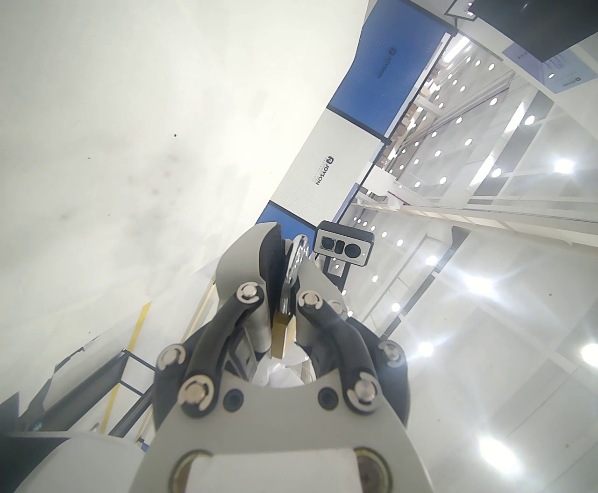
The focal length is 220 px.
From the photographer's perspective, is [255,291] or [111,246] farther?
[111,246]

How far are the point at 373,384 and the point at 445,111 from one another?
8.09 metres

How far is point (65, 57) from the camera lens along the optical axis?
7.5cm

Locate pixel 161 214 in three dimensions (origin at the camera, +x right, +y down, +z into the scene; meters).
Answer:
(-0.118, -0.029, 0.202)

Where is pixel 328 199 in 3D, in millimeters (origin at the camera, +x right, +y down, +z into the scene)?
(516, -634, 2994)

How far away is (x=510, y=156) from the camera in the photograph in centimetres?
408.3

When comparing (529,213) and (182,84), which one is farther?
(529,213)

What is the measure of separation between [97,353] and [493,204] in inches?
240.98

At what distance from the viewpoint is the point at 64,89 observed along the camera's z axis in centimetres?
8.2

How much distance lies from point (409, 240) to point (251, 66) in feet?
22.24

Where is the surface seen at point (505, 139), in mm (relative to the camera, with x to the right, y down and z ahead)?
(4368, -2160, 4197)

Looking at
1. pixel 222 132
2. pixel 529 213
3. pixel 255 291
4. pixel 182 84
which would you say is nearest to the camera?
pixel 255 291

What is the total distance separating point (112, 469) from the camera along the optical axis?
0.31 m

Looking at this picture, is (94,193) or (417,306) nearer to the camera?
(94,193)

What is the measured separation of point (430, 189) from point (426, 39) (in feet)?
13.62

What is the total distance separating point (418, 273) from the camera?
5.60 meters

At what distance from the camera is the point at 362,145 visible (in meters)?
2.79

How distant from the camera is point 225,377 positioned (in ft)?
0.21

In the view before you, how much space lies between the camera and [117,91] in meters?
0.10

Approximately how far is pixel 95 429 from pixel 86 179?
326.8 cm

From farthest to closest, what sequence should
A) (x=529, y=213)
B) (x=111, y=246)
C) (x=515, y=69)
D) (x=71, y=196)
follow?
(x=529, y=213)
(x=515, y=69)
(x=111, y=246)
(x=71, y=196)

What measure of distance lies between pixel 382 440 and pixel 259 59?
10.61 inches

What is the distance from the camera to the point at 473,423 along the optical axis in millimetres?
3535
